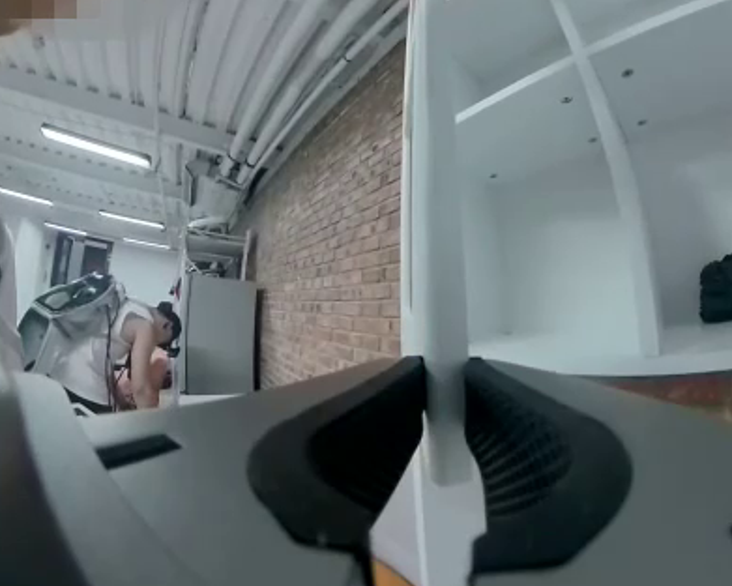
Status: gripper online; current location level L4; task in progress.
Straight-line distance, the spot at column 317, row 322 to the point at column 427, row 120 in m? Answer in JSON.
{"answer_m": 1.368}

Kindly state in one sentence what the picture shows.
The picture shows a gripper's black fingers around a white upright panel beside white shelving, with a brick wall and a person bending forward in the background.

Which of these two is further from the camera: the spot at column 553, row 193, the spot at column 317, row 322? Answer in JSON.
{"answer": "spot at column 317, row 322"}

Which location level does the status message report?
Level L4

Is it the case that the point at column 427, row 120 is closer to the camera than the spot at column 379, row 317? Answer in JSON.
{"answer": true}

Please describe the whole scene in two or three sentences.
Two black gripper fingers are positioned on either side of a white vertical panel, with white shelving compartments to the right. A brick wall runs along the middle of the view, beneath a white ceiling with exposed pipes and strip lights. At the left, a person in a light sleeveless top, wearing a bulky pack on the back, is bending forward.

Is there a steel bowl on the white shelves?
No, there is not.

